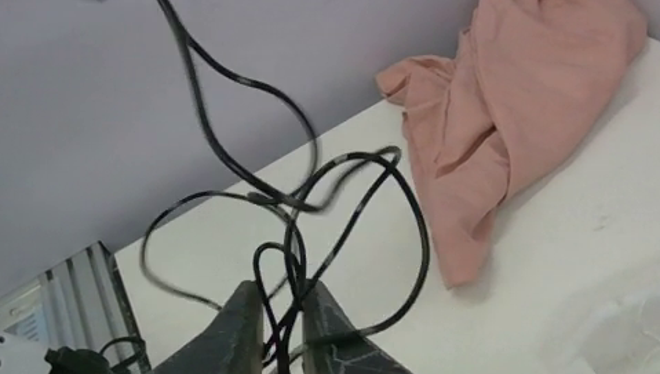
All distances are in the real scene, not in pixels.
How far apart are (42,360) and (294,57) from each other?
1.576 feet

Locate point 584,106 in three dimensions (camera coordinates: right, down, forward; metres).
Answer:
(0.269, -0.084, 0.658)

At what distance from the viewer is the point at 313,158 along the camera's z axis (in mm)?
766

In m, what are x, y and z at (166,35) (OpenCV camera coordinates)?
(-0.187, -0.171, 0.673)

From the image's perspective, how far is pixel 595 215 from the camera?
1.951 feet

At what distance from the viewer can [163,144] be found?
740mm

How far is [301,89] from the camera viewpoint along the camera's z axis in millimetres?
796

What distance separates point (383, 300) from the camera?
586 mm

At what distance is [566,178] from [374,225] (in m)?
0.204

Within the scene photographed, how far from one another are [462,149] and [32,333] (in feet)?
1.775

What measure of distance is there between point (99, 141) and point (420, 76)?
15.68 inches

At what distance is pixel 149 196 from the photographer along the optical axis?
0.771 m

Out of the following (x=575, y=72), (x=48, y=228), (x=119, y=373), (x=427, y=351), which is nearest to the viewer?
(x=427, y=351)

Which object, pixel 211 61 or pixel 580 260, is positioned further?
pixel 211 61

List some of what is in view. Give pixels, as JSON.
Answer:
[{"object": "black cable", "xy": [291, 200]}]

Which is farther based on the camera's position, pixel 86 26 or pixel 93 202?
pixel 93 202

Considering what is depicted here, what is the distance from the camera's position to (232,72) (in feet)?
2.410

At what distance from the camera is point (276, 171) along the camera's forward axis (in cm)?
76.7
